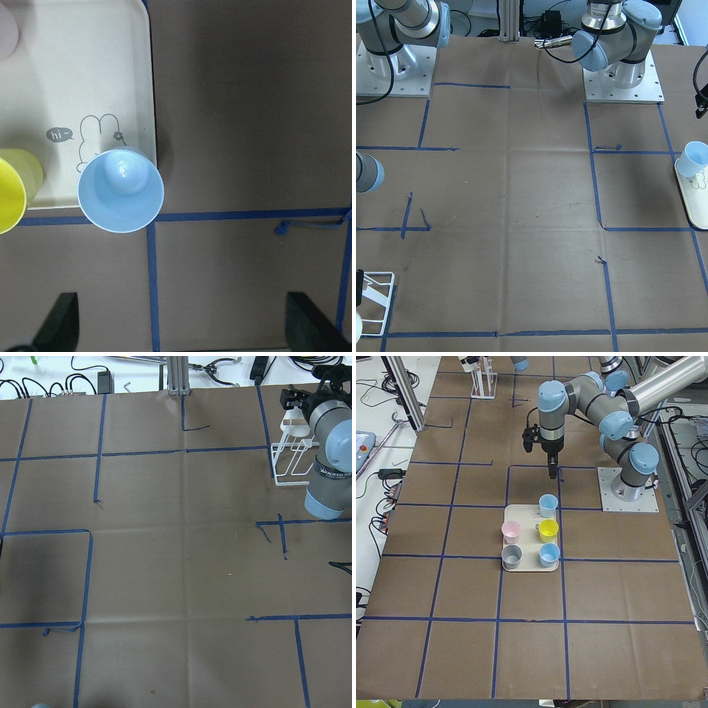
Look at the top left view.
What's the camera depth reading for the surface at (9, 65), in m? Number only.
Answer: 0.341
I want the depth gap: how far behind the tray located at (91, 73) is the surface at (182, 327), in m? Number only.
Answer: 0.087
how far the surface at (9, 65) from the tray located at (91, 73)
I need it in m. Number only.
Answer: 0.084
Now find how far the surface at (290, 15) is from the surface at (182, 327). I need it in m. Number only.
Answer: 0.382
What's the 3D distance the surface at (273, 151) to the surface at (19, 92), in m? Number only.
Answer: 0.282
